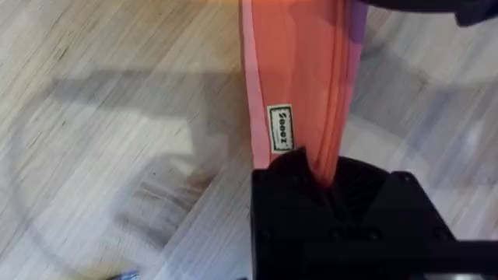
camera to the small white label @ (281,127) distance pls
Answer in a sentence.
Seen from the camera, the small white label @ (281,127) lies at a depth of 20.4 cm.
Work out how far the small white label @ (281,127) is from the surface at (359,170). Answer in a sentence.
From the small white label @ (281,127) to the surface at (359,170) it is 6.4 cm.
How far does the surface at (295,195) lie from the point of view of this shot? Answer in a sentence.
The depth of the surface at (295,195) is 14.6 cm.
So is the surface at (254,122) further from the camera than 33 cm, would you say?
No.
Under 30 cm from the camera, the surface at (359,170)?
Yes.
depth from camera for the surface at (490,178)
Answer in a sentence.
Looking through the camera, the surface at (490,178) is about 32.5 cm away.
